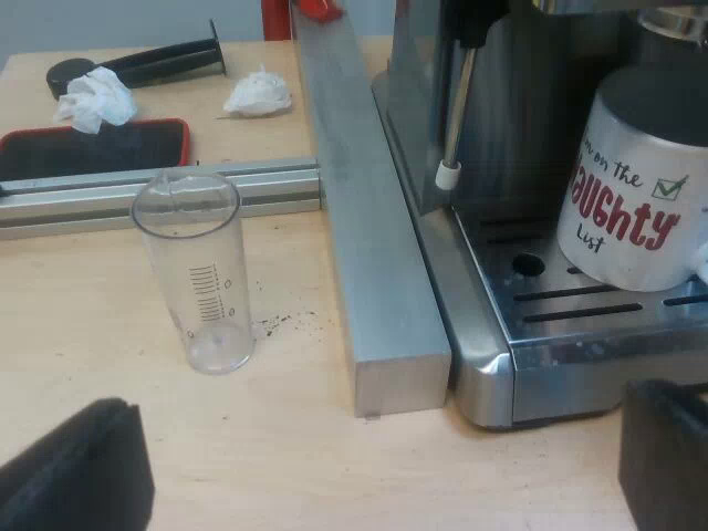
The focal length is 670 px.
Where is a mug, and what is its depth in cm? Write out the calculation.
Pixel: (633, 226)
Opposite edges: (632, 66), (632, 290)
Apparent size = 290 − 66 = 224 px
Physical size ≈ 11.6 cm
Distance from the camera = focal length × physical size / apparent size = 670 × 11.6 / 224 = 34.7 cm
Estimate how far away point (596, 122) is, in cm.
33.1
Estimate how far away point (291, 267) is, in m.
0.452
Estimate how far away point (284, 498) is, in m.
0.338
